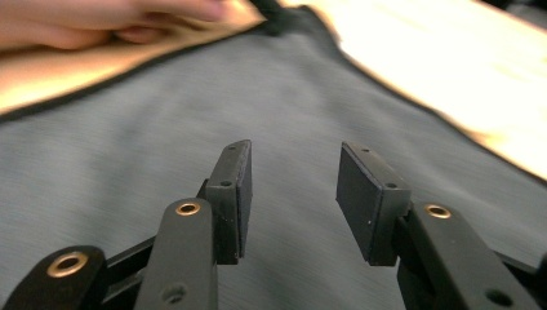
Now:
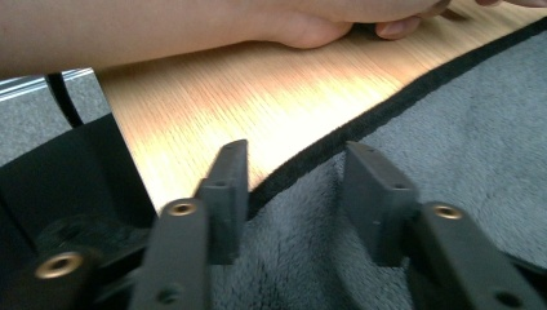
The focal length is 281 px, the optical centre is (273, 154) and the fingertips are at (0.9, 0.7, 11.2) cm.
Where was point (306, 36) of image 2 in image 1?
[54, 40]
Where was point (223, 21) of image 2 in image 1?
out of view
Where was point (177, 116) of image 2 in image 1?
out of view
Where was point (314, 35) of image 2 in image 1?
[60, 39]
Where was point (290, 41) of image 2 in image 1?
[50, 44]
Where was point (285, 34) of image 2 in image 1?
[40, 39]
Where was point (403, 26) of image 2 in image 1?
[141, 31]
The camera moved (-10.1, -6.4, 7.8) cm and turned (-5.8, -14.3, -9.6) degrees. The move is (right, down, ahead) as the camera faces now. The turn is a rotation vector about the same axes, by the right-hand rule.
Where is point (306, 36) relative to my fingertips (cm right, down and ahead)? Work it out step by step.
Match in image 1: (54, 40)
Lens distortion: small
Without the rotation = (54, 40) rotated by (5.8, 14.3, 9.6) degrees = (163, -3)
Disparity in x = 163 - 306 = -143 px
Pixels from centre = 163 - 273 = -110 px
Depth = (focal length * move right - pixels from centre * move ahead) / disparity = (281 * (-10.1) - (-110) * 7.8) / (-143) = (-2838.1 - (-858)) / (-143) = -1980.1 / (-143) = 13.8 cm
Right of the camera = (x - centre x) * depth / focal length = (306 - 273) * 13.8 / 281 = 1.6 cm
Down from the camera = (y - centre y) * depth / focal length = (36 - 154) * 13.8 / 281 = -5.8 cm
From the fingertips = (right, down, depth) - fingertips = (1.6, -5.8, 13.8) - (0.9, 0.7, 11.2) = (0.7, -6.5, 2.6) cm
Between the fingers? no
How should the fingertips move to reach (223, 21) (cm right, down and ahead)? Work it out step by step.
Match in image 1: out of view, so can't triangulate
Depth: about 12.4 cm
Right of the camera = (x - centre x) * depth / focal length = (223 - 273) * 12.4 / 281 = -2.2 cm
Down from the camera = (y - centre y) * depth / focal length = (21 - 154) * 12.4 / 281 = -5.9 cm
From the fingertips = (right, down, depth) - fingertips = (-2.2, -5.9, 12.4) - (0.9, 0.7, 11.2) = (-3.1, -6.6, 1.2) cm
Between the fingers? no
